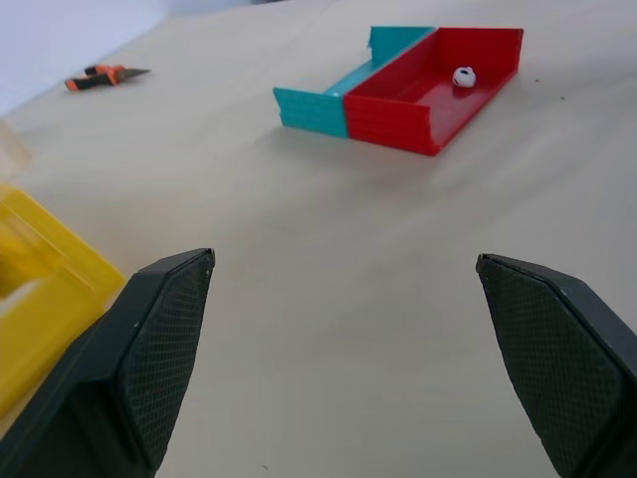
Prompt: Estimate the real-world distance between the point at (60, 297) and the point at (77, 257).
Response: 2.6 centimeters

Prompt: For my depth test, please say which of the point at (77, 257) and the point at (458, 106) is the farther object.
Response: the point at (458, 106)

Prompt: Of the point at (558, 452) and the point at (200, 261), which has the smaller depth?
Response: the point at (558, 452)

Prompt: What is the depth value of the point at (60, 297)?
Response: 20.8 centimeters

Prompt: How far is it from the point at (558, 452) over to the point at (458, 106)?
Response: 29.7 centimeters

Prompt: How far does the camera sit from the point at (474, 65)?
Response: 35.2 centimeters

